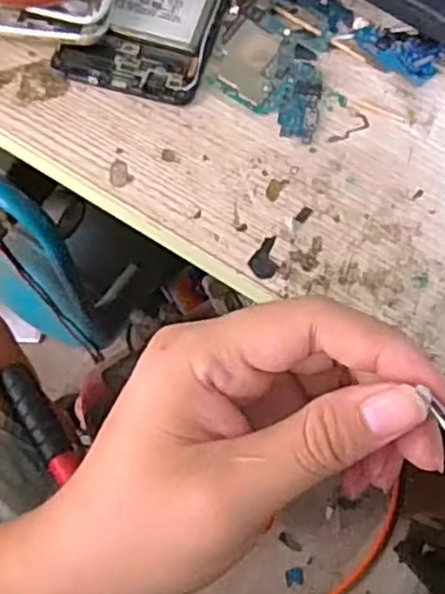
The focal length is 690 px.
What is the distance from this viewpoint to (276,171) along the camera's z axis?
0.337m

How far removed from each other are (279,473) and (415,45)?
0.251m

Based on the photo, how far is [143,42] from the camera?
0.359 meters

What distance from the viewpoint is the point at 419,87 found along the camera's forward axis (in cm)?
34.9

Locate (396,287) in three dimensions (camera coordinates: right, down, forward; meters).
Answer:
(0.081, -0.005, 0.313)

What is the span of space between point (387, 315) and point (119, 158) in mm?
150

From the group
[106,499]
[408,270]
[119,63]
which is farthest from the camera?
[119,63]

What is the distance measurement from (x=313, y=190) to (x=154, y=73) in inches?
3.98

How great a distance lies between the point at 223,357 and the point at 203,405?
1.7cm

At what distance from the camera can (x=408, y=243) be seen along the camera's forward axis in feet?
1.050

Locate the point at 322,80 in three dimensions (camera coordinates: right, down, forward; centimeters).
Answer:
(5.2, -11.2, 35.2)

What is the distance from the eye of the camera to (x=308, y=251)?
12.65 inches

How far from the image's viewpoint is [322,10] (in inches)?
14.44

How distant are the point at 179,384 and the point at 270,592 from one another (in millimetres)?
836

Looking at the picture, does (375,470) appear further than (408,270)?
No

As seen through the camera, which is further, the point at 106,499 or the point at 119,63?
the point at 119,63

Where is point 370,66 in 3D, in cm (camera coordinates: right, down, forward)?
(7.8, -12.0, 35.4)

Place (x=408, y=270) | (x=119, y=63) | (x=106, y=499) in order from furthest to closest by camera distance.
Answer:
1. (x=119, y=63)
2. (x=408, y=270)
3. (x=106, y=499)

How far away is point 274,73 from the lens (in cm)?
35.2

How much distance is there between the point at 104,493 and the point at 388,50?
0.867 feet

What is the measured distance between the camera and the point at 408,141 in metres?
0.338

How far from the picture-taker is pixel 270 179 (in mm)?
336
